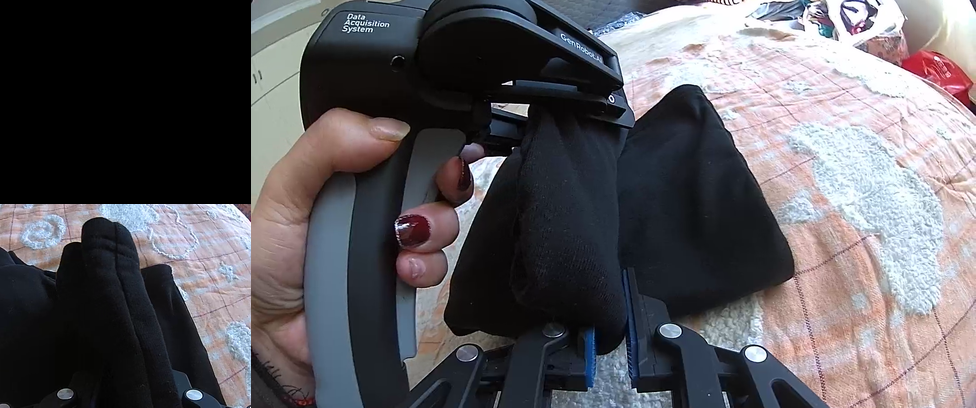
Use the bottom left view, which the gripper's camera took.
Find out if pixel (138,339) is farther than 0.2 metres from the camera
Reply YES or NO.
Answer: NO
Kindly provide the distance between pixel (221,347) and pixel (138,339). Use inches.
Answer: It's about 6.1 inches.
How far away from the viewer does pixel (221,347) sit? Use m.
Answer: Close to 0.206 metres.
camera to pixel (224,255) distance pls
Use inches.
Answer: Looks like 11.2 inches.
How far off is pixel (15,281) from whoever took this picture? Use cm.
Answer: Pixel (15,281) sits about 14.9 centimetres away.
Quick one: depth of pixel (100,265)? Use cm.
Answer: About 10.4 centimetres.
